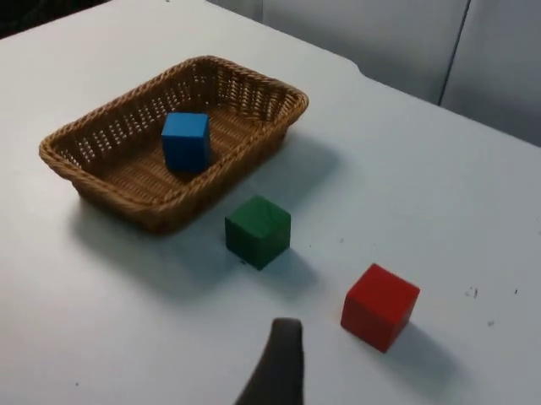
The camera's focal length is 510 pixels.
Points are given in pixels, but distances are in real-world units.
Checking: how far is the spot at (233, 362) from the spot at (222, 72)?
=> ~43.1 cm.
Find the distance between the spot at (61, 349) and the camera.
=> ~47.1 cm.
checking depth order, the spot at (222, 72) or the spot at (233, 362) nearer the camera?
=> The spot at (233, 362).
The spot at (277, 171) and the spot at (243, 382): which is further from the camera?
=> The spot at (277, 171).
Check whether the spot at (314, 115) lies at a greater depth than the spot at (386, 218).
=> Yes.
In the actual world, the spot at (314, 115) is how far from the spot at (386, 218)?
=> ~22.7 cm.
